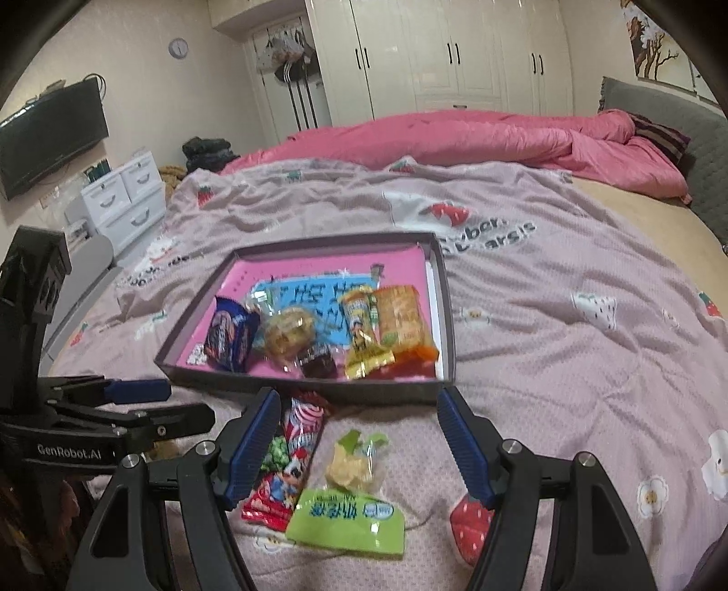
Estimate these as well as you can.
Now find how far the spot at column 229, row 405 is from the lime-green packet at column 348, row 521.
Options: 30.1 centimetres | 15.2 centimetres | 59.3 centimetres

15.2 centimetres

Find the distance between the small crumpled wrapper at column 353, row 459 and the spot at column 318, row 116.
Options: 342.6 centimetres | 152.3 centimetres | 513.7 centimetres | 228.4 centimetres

342.6 centimetres

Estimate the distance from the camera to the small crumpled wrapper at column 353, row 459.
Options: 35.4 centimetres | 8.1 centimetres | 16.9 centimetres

16.9 centimetres

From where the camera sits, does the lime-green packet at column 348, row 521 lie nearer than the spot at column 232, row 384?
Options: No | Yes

Yes

